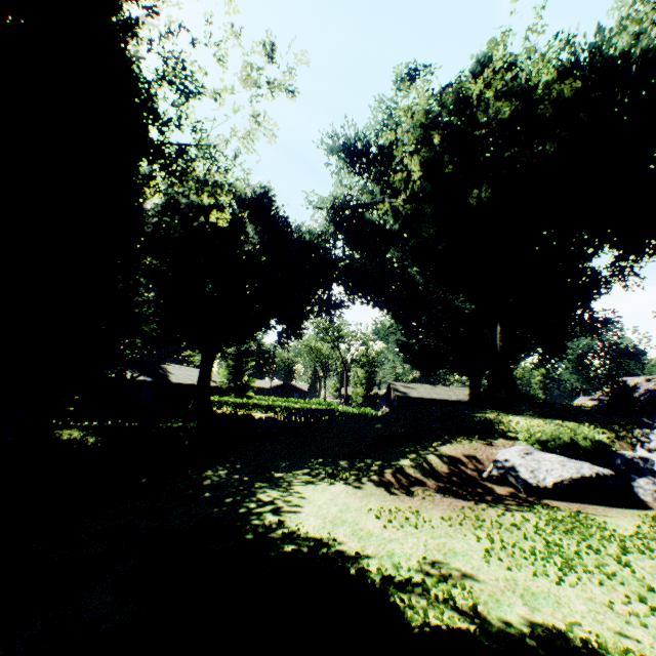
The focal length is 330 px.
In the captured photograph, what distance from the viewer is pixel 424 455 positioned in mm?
13031

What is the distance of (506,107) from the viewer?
1916cm

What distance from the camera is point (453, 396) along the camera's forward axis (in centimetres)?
5106

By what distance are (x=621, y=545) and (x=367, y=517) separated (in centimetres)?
543

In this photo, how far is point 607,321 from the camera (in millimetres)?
34562

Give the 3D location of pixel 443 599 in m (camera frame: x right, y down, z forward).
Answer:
(1.62, 3.81, 4.61)

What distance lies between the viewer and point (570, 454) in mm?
12422

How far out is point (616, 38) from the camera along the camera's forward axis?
1733cm

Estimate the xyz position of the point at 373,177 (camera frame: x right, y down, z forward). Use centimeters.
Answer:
(411, -1352, 2953)

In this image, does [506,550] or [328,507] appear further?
[328,507]

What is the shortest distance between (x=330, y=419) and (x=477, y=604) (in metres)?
29.9

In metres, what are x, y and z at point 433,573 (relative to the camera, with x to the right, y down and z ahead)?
(1.71, 3.99, 5.33)

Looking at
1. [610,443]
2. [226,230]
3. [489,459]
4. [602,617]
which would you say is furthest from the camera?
[226,230]

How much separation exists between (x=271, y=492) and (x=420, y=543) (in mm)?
5228

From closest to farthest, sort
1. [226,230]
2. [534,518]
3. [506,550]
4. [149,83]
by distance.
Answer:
[506,550] → [534,518] → [149,83] → [226,230]

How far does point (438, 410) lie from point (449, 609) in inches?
770

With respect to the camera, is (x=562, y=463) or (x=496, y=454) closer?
(x=562, y=463)

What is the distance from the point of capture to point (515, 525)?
7.77 meters

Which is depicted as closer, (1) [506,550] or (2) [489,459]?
(1) [506,550]

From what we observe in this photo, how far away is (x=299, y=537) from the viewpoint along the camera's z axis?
22.0 ft

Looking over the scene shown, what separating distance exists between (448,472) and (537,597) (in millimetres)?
7303

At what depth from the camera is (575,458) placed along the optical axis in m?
12.6

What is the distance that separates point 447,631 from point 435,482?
777cm
